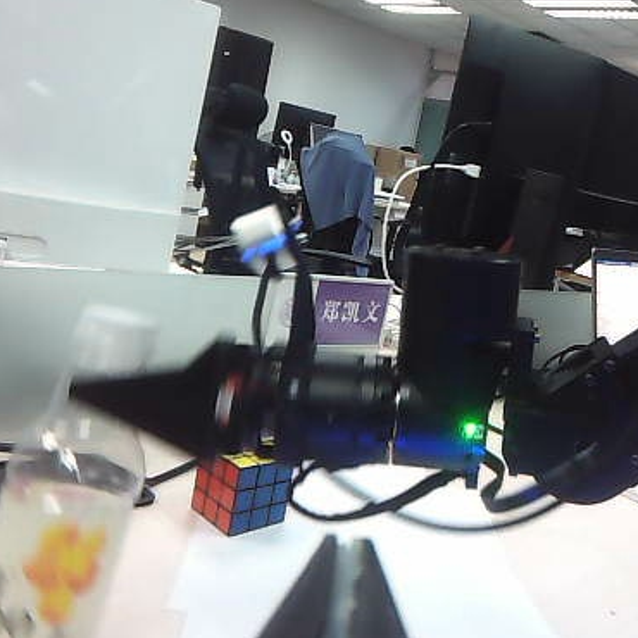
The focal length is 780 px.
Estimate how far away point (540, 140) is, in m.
1.363
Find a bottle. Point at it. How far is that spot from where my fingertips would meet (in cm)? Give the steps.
Where the fingertips would meet: pixel (346, 550), depth ~ 9.5 cm
Bottle: pixel (73, 480), depth ~ 36.8 cm
Forward = object depth - fingertip depth = 36.8 - 9.5 = 27.3 cm
Right of the fingertips ~ -15.5 cm
Down from the fingertips ~ 7.6 cm
Total distance = sqrt(forward**2 + right**2 + down**2) = sqrt(27.3**2 + (-15.5)**2 + 7.6**2) = 32.3 cm
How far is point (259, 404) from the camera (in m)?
0.378
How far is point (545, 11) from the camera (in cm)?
626.2
